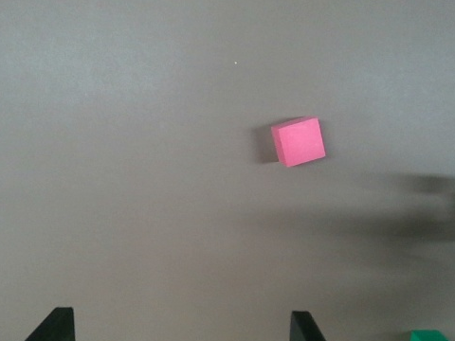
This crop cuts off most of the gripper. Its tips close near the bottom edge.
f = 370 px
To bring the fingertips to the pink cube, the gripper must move 14.6 centimeters right, 10.8 centimeters up and 38.3 centimeters forward.
